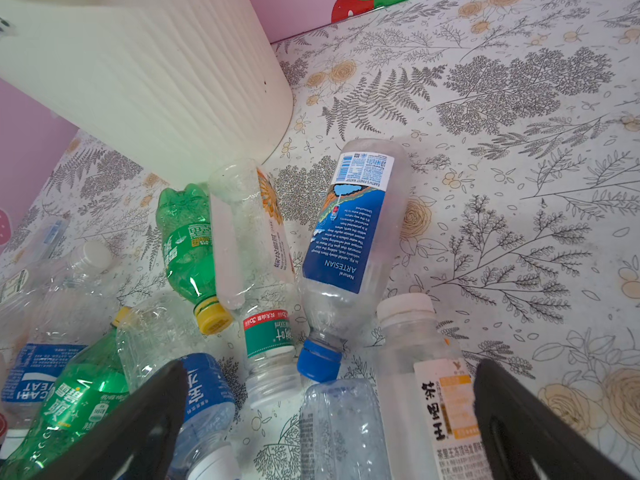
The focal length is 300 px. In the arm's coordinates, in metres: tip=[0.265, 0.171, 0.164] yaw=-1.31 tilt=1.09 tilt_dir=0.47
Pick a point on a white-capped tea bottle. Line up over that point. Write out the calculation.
White-capped tea bottle: at (429, 387)
Going straight down, the gripper lands at: (392, 395)
Error right in the picture ≈ 0.024 m
Error up in the picture ≈ 0.003 m
Picture right, in the arm's axes = (cos(yaw), sin(yaw)) = (cos(-1.31), sin(-1.31)) = (0.258, -0.966)
Picture up, in the arm's axes = (-sin(yaw), cos(yaw)) = (0.966, 0.258)
Move = error right · picture right + error up · picture up = 0.024 · (0.258, -0.966) + 0.003 · (0.966, 0.258) = (0.009, -0.022) m
Target = tip + move = (0.265, 0.171) + (0.009, -0.022) = (0.274, 0.149) m
Distance to move = √(0.009² + (-0.022)²) = 0.024 m
Lined up before the move (within 0.02 m)? 0.024 ≥ 0.02, so no
